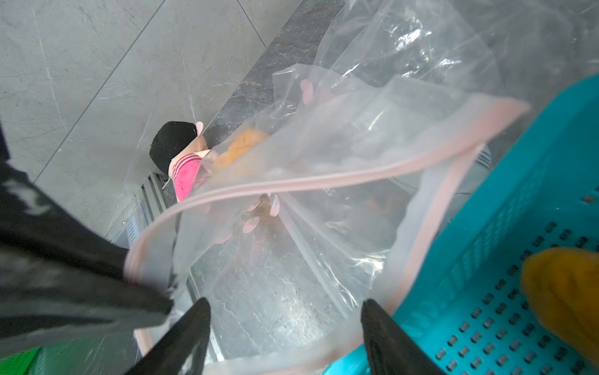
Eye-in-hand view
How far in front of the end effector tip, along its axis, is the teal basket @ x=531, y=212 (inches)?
Approximately 3.6 in
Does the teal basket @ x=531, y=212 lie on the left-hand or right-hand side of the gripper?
Right
